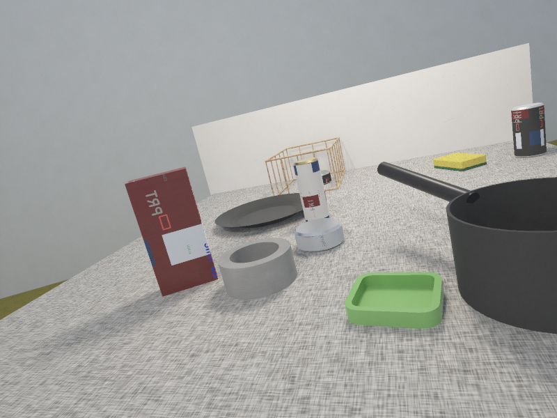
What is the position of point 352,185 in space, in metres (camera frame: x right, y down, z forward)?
(0.210, -0.066, 1.039)

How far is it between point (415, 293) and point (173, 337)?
11.72 inches

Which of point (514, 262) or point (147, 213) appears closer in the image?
point (514, 262)

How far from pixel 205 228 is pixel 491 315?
0.714m

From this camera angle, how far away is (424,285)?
0.433 m

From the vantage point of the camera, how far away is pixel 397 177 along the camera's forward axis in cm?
54.4

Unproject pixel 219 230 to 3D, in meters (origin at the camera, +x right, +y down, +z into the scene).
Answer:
(-0.145, 0.052, 0.904)

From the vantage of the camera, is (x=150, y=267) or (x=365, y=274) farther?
(x=150, y=267)

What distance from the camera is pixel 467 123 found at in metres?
1.150

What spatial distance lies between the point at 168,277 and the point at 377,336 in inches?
13.76

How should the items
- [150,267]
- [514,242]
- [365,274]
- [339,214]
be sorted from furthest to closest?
[339,214] → [150,267] → [365,274] → [514,242]

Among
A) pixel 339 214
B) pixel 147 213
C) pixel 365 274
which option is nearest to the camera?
pixel 365 274

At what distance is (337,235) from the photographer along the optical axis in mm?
618

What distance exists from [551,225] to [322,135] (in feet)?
2.981

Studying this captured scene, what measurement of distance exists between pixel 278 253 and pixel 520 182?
313 mm

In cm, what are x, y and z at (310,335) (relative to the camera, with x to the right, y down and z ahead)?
(3.5, 13.6, 39.6)

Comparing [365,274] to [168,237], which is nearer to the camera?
[365,274]

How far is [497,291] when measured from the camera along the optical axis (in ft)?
1.110

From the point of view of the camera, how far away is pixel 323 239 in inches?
23.94

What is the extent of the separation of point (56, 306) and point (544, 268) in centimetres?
71.8

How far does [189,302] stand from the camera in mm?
547

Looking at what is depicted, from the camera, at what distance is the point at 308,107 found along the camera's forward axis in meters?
1.266

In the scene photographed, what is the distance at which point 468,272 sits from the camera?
0.365 meters
